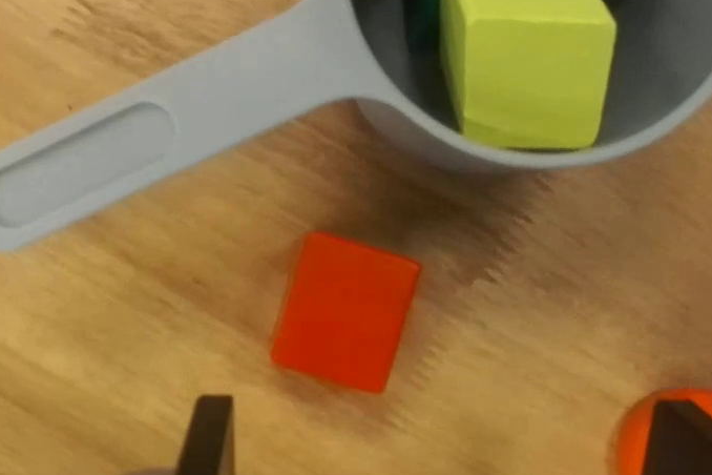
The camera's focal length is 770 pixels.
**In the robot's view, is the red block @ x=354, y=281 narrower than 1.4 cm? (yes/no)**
No

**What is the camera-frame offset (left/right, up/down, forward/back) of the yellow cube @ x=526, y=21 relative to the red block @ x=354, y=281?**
Right: 2.9 cm, up: 4.5 cm, back: 3.5 cm

